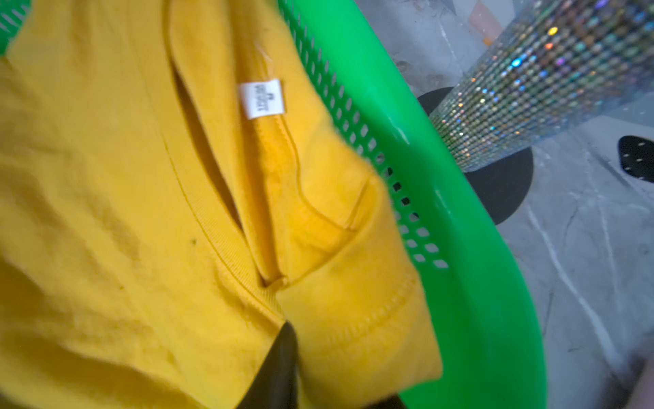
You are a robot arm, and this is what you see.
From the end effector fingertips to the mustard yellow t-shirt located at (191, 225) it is 77 millimeters.
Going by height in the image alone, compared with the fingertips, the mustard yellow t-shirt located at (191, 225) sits higher.
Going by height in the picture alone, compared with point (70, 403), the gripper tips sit higher.
